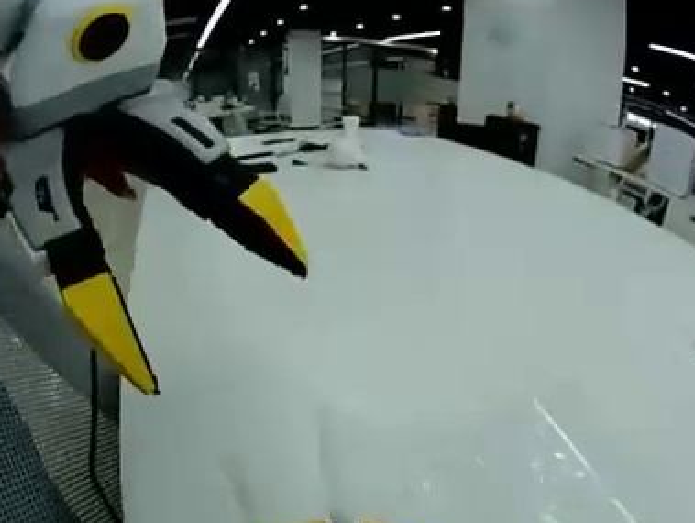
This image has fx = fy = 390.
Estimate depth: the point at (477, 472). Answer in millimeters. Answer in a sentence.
From the viewpoint of this photo, the point at (477, 472) is 196 mm away.
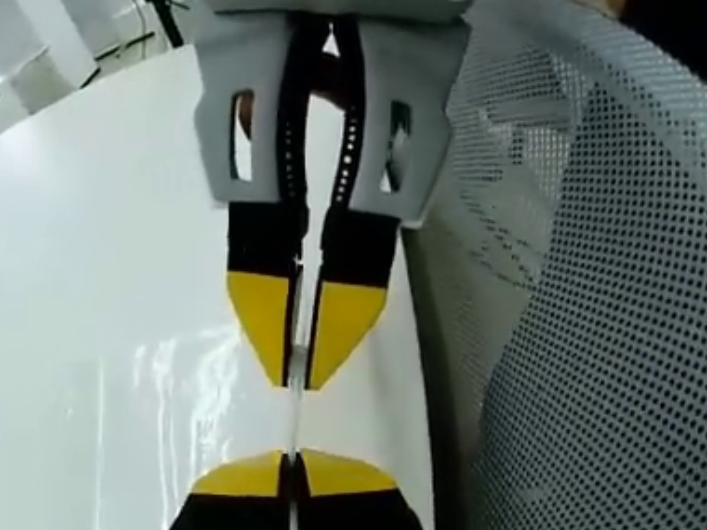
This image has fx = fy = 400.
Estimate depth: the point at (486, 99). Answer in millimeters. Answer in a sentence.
From the viewpoint of this photo, the point at (486, 99) is 204 mm away.
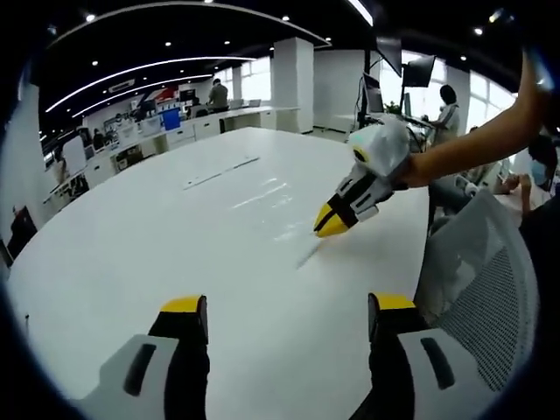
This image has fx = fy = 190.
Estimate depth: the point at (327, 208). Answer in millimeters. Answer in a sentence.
From the viewpoint of this photo, the point at (327, 208) is 289 mm away.
